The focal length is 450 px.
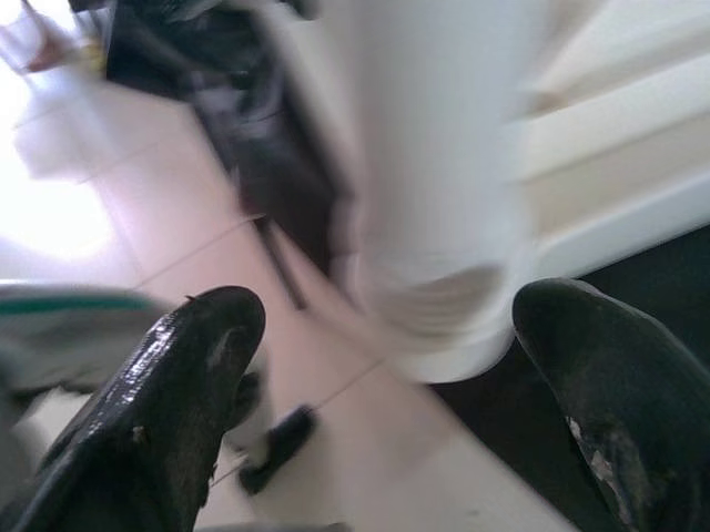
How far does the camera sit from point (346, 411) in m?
0.848

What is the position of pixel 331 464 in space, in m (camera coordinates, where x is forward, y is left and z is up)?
(0.824, 0.046, -0.380)

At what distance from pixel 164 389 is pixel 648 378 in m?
0.072

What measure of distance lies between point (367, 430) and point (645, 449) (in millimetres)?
829

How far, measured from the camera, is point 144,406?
62 mm

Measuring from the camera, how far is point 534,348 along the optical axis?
0.307 feet

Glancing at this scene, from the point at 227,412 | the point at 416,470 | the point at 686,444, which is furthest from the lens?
the point at 416,470

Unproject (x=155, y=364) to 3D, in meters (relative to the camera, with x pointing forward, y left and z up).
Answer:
(0.066, 0.030, -0.016)

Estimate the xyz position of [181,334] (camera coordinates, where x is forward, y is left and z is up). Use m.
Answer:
(0.073, 0.028, -0.012)

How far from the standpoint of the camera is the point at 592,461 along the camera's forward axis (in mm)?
75

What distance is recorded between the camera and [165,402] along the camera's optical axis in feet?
0.213

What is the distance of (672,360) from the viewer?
0.212 ft

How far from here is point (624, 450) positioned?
68 mm

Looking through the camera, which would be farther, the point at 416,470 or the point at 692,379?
the point at 416,470

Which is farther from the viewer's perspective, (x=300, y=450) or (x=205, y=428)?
(x=300, y=450)

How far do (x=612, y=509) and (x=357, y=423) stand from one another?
817mm

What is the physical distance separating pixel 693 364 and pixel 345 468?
848 mm

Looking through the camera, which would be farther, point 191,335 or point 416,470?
point 416,470

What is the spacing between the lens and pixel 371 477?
81.9 centimetres

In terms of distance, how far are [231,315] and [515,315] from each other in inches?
2.42

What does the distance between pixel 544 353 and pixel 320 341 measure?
2.702ft

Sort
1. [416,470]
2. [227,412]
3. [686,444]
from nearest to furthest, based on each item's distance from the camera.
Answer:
1. [686,444]
2. [227,412]
3. [416,470]

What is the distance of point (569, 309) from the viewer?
83 mm
